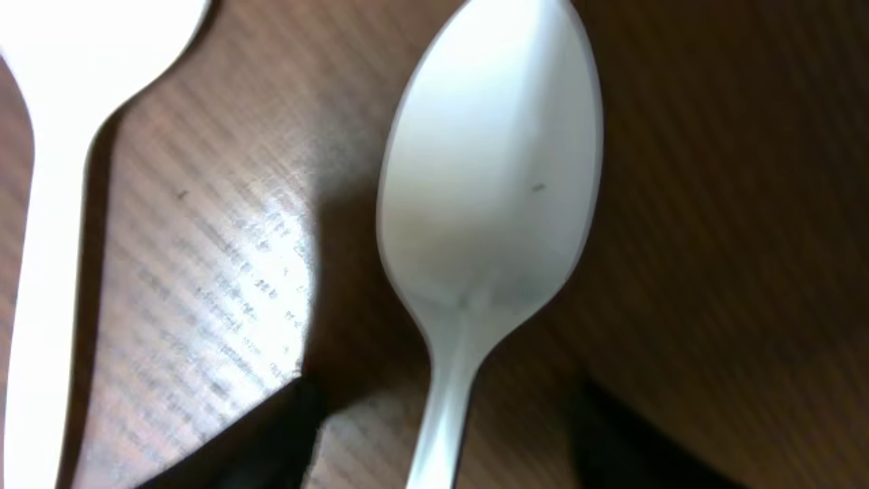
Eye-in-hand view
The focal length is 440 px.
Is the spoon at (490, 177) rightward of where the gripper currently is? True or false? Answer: true
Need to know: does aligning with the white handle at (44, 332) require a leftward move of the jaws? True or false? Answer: true
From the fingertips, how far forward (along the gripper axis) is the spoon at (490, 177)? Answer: 0.6 cm
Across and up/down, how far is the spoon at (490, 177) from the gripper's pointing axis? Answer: right by 1.0 cm, up by 4.8 cm
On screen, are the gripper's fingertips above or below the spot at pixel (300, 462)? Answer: above
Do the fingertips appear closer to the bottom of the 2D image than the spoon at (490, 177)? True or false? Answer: true
